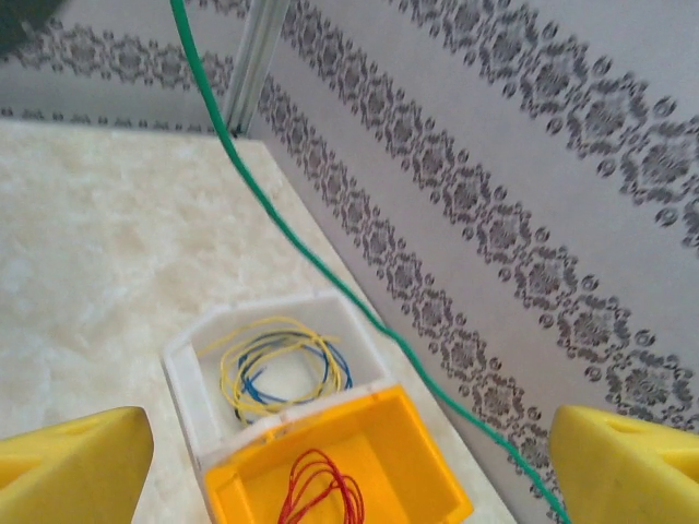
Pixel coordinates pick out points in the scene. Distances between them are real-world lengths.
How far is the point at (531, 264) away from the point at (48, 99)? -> They're about 0.688m apart.
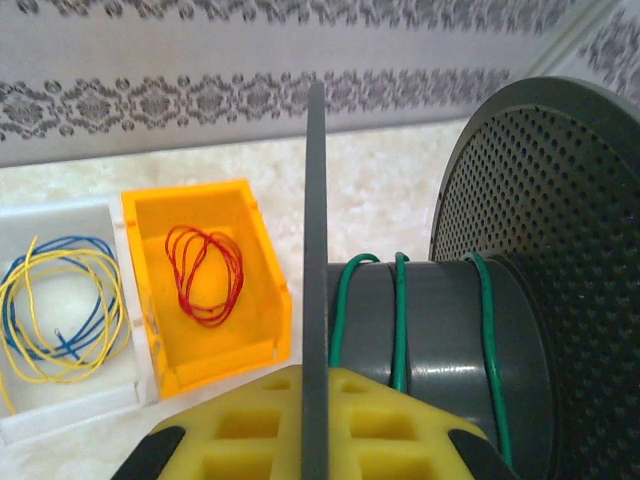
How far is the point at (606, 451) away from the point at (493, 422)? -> They're about 0.024m apart.
